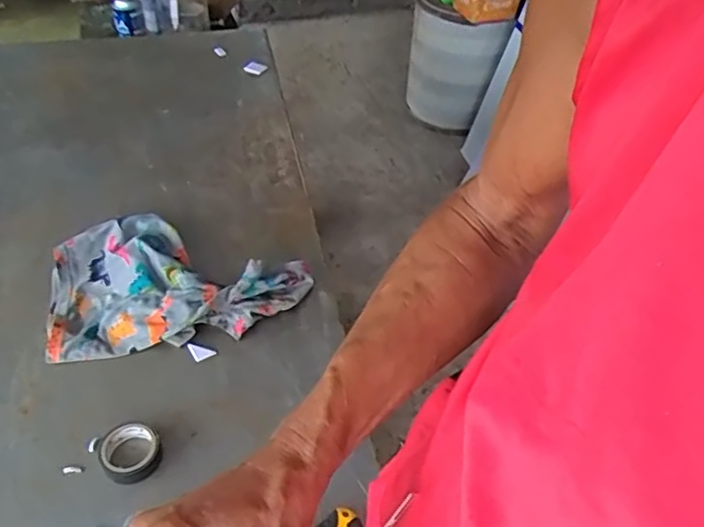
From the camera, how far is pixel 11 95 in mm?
958

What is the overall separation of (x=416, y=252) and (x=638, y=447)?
205mm

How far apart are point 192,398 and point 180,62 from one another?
2.336 ft

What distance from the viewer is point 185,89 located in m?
1.057

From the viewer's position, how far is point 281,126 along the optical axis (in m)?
0.989

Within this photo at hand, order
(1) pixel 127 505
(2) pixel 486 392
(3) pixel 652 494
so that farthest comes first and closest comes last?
(1) pixel 127 505 → (2) pixel 486 392 → (3) pixel 652 494

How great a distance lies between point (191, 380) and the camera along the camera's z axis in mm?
630

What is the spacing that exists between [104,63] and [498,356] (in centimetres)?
101.1

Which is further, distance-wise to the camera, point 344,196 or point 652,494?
point 344,196

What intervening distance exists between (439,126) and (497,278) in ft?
6.704

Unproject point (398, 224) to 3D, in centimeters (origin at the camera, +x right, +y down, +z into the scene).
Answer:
(15.2, -13.1, 202.3)

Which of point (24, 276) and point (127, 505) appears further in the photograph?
point (24, 276)

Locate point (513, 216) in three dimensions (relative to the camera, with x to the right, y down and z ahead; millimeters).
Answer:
(106, -31, 404)

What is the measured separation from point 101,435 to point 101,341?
11.6cm

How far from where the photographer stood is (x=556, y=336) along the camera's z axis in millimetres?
249

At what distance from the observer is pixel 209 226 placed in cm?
79.8

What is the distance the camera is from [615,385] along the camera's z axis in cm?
23.5

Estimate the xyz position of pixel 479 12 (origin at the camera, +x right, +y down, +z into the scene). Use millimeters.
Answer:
(447, -881, 2152)

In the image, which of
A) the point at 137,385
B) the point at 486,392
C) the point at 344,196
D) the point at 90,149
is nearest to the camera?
the point at 486,392

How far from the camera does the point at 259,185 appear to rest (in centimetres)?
87.5

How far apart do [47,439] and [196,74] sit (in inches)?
29.10

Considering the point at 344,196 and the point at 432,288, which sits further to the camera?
the point at 344,196

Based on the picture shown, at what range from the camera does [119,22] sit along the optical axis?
1374 mm
